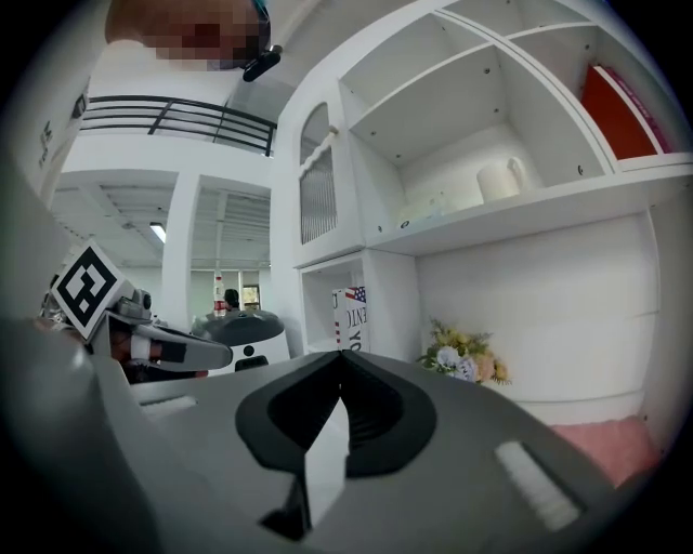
Which is closest to the camera between the spot at pixel (x=329, y=282) and the spot at pixel (x=265, y=341)? -> spot at pixel (x=329, y=282)
nearer the camera? the spot at pixel (x=206, y=226) or the spot at pixel (x=386, y=252) -> spot at pixel (x=386, y=252)
Camera-to-spot at pixel (x=487, y=316) range? In metres, please. Digits only. -> 0.350
What's the depth of the spot at pixel (x=319, y=290) in this frame? In metres, please. Digits only. -> 0.530
